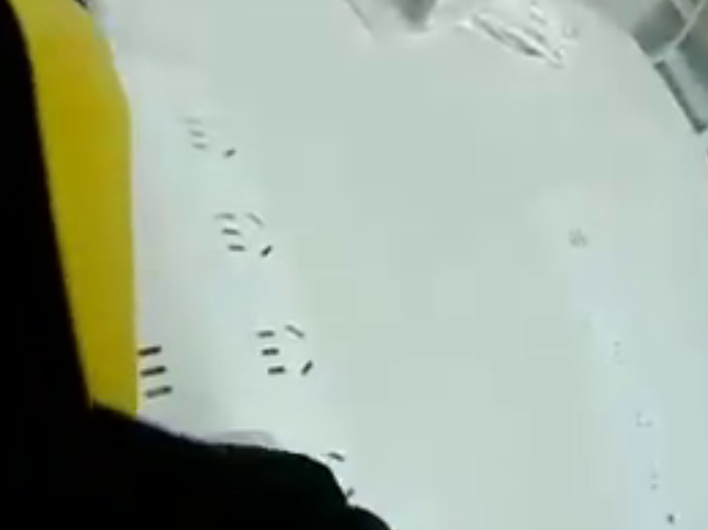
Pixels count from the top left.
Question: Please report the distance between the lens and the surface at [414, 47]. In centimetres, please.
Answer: Approximately 42.3 cm.

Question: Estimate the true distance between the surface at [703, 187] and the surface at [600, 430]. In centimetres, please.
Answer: approx 55.6 cm

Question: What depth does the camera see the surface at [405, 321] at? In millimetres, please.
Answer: The depth is 283 mm.

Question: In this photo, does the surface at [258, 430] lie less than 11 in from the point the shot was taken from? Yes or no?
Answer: yes

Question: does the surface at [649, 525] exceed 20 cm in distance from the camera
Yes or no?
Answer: yes

